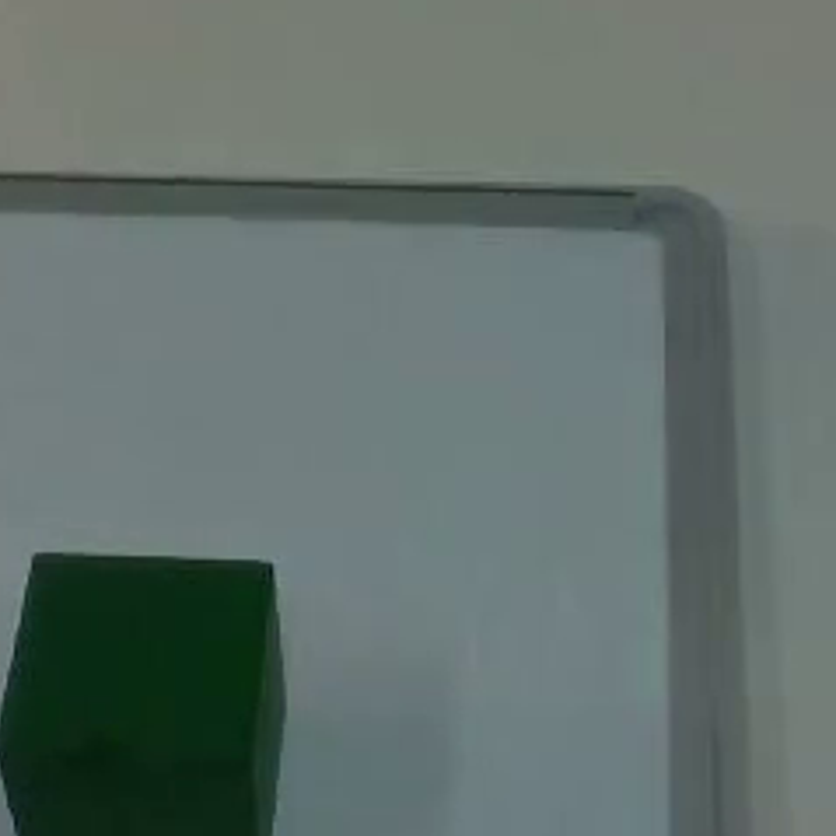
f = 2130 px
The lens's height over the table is 372 millimetres.
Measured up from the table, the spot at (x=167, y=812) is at 30 millimetres.
